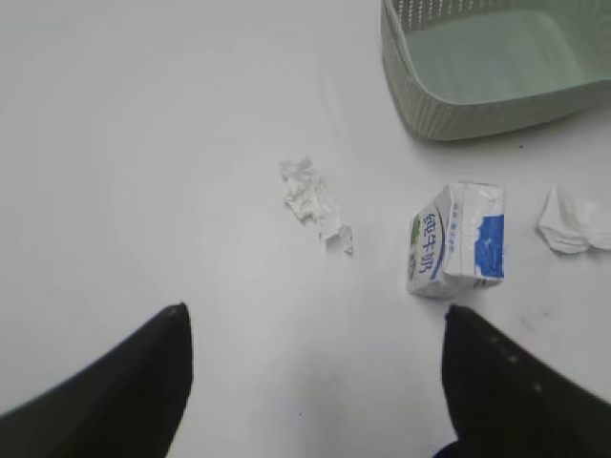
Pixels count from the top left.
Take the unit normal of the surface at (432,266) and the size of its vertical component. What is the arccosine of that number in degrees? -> 86 deg.
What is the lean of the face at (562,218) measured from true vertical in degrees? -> 80 deg.
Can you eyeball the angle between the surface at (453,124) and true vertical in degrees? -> 8 deg.
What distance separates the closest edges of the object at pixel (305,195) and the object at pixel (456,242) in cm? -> 4.6 cm.
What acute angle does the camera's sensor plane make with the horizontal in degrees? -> 15 deg.
